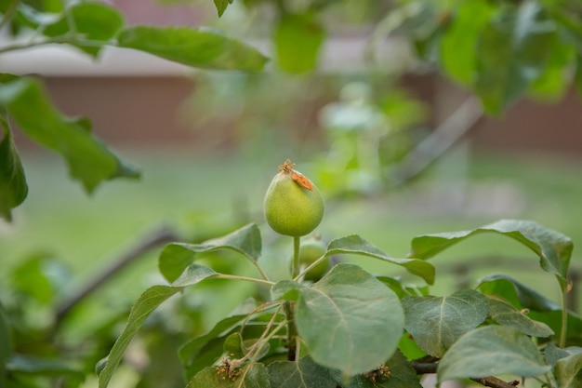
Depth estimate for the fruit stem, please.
approximately 40.7 centimeters
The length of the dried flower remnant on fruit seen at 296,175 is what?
approximately 1.4 centimeters
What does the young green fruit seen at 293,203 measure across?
approximately 2.1 centimeters
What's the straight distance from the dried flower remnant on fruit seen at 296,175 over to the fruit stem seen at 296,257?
approximately 3.2 centimeters
